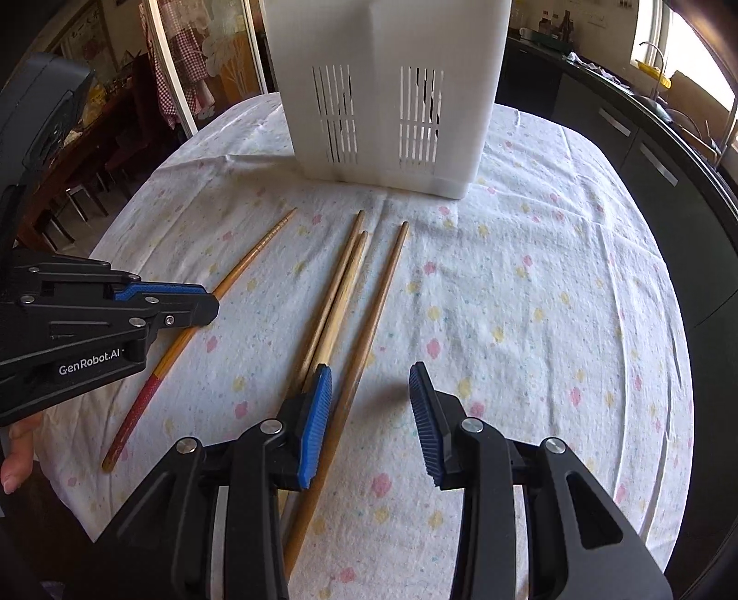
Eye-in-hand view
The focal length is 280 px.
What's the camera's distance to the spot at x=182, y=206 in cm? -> 21.0 cm.
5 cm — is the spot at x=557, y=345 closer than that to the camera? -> No.
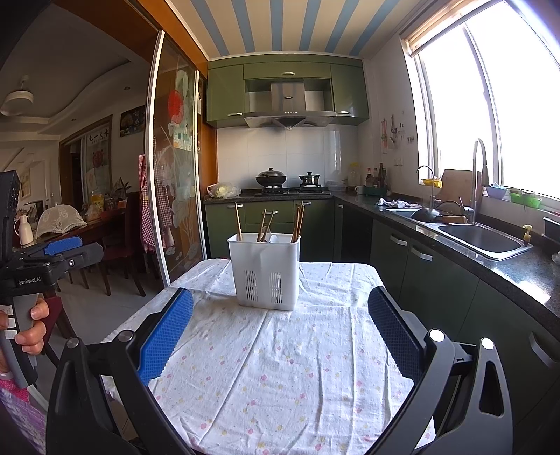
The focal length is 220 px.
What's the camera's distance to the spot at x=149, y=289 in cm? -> 183.2 cm.
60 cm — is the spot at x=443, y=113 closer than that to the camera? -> No.
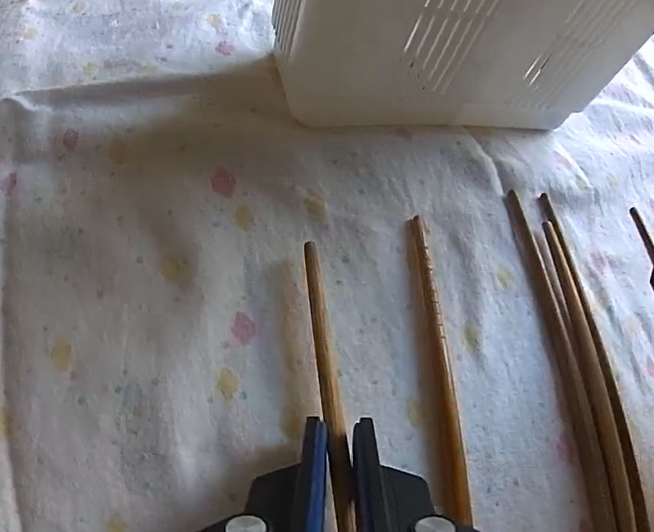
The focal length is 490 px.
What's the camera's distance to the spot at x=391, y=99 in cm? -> 16.8 cm.
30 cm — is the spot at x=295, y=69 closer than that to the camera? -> Yes.
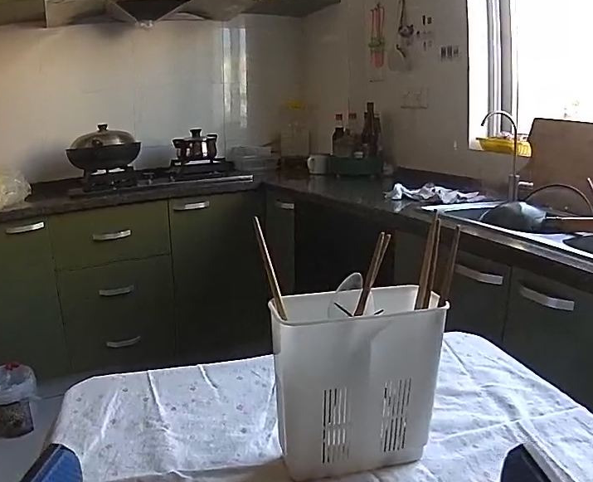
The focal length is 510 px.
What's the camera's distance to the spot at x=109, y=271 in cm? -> 188.8 cm.
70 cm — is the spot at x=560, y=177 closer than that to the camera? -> No.
